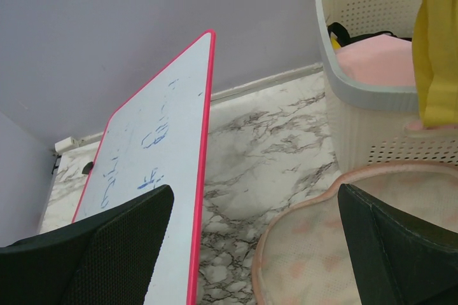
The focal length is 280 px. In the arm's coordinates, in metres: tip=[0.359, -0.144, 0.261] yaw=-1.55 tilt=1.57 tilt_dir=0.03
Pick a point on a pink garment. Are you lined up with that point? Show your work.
Pink garment: at (378, 57)
Where the gripper would land if lowered straight down: (294, 296)
Offset right in the image ≈ 0.143 m
Offset up in the image ≈ 0.258 m
Image right, in the arm's axes = (cos(yaw), sin(yaw)) = (cos(-1.55), sin(-1.55)) = (0.021, -1.000)
Image up, in the arm's axes = (-sin(yaw), cos(yaw)) = (1.000, 0.021)
Move = offset right × image right + offset up × image up = 0.143 × (0.021, -1.000) + 0.258 × (1.000, 0.021) = (0.261, -0.138) m
Goal = tip + move = (0.359, -0.144) + (0.261, -0.138) = (0.620, -0.282) m
Distance to move = √(0.261² + (-0.138)²) = 0.295 m
Lined up (within 0.02 m)? 0.295 ≥ 0.02, so no
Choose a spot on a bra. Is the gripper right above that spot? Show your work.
Bra: at (340, 33)
Where the gripper would land if lowered straight down: (294, 296)
Offset right in the image ≈ 0.111 m
Offset up in the image ≈ 0.363 m
Image right, in the arm's axes = (cos(yaw), sin(yaw)) = (cos(-1.55), sin(-1.55)) = (0.021, -1.000)
Image up, in the arm's axes = (-sin(yaw), cos(yaw)) = (1.000, 0.021)
Move = offset right × image right + offset up × image up = 0.111 × (0.021, -1.000) + 0.363 × (1.000, 0.021) = (0.365, -0.103) m
Goal = tip + move = (0.359, -0.144) + (0.365, -0.103) = (0.724, -0.247) m
Distance to move = √(0.365² + (-0.103)²) = 0.379 m
Lined up (within 0.02 m)? 0.379 ≥ 0.02, so no
